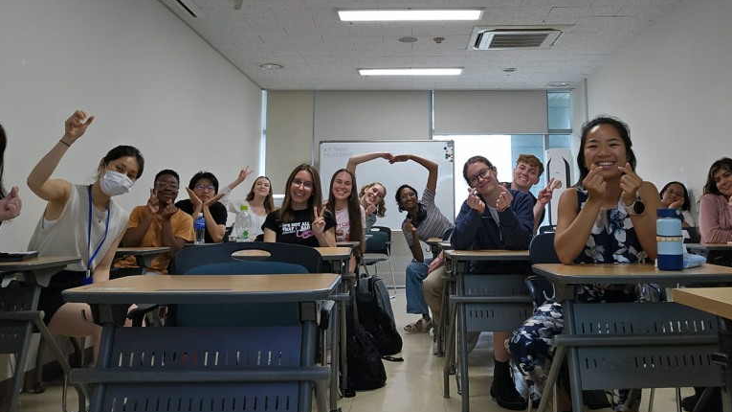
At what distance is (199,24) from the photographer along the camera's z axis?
16.6 feet

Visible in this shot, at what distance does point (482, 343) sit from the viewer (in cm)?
376

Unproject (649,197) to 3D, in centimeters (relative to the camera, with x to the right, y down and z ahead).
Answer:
(101, -3, 166)

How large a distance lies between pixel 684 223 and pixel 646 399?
2.44m

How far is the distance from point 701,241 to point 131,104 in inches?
191

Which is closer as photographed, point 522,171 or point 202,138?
point 522,171

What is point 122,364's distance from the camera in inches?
50.1

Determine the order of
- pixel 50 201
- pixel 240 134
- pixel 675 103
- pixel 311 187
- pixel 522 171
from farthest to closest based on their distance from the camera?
pixel 240 134 → pixel 675 103 → pixel 522 171 → pixel 311 187 → pixel 50 201

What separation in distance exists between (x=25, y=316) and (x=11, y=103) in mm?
1471

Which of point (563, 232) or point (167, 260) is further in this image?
point (167, 260)

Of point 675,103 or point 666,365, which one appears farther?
point 675,103

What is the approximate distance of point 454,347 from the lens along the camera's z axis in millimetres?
2756

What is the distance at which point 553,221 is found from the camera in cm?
707

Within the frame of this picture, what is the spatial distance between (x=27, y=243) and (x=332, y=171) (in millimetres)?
4520

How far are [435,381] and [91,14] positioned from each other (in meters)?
3.44

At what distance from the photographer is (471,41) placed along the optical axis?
523cm

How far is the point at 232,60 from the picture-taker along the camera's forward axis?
20.3 ft

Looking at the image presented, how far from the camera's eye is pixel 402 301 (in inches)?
236

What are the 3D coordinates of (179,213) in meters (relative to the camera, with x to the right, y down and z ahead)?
(-1.38, 0.05, 3.78)

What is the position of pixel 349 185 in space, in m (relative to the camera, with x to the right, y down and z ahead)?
(-0.11, -0.15, 3.62)

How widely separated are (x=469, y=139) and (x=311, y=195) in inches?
183

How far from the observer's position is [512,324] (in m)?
2.18

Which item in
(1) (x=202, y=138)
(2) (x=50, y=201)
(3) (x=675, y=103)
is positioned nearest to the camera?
(2) (x=50, y=201)
